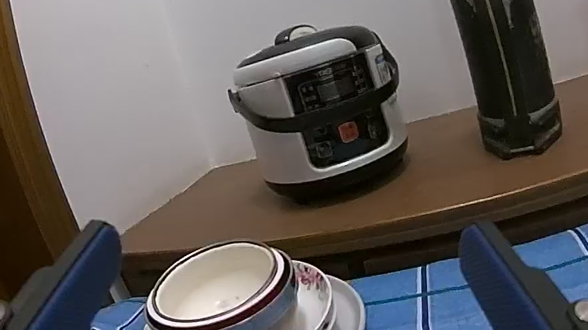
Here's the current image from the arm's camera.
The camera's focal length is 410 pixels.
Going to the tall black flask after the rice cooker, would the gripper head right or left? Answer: right
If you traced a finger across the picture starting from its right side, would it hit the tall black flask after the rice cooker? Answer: no
